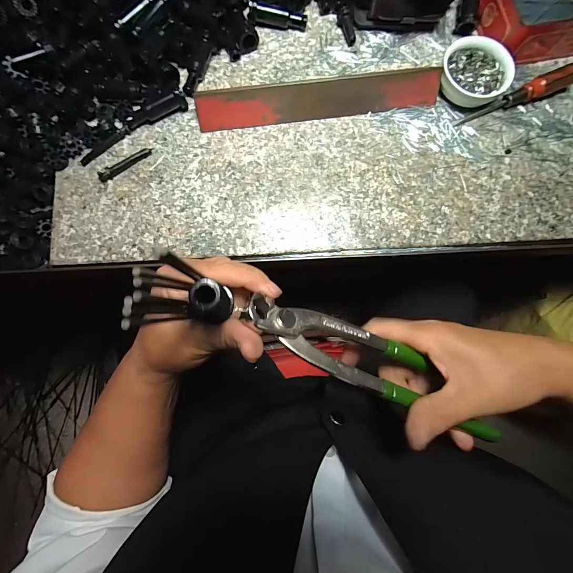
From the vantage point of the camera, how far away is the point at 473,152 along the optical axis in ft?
1.095

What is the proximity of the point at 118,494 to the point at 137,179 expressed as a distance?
285 millimetres

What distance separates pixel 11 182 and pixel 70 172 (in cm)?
5.8

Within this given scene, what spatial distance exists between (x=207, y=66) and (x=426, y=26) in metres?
0.262

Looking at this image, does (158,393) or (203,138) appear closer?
(158,393)

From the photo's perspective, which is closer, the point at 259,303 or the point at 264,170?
the point at 259,303

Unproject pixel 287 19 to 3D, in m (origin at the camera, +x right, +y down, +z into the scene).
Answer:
(0.000, -0.303, 0.340)

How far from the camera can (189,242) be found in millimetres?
307

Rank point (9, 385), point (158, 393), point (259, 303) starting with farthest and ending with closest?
point (9, 385), point (158, 393), point (259, 303)

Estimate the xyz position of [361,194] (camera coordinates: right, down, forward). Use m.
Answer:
(0.080, -0.098, 0.322)

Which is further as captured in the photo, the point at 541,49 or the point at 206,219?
the point at 541,49

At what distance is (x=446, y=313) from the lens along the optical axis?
0.428 meters

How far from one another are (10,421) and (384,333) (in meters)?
1.361

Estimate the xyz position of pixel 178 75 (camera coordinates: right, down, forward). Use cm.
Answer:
(-11.8, -23.1, 32.8)

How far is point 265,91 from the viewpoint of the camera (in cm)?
30.9

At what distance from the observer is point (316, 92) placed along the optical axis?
12.41 inches

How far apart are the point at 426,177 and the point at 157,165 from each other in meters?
0.287

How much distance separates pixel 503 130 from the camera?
34.0 cm

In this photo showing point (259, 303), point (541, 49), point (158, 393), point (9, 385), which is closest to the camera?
point (259, 303)

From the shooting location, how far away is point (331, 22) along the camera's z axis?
13.98 inches

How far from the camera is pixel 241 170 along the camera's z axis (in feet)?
1.053

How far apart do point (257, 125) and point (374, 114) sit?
0.428ft

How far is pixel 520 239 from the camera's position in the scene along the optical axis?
12.68 inches
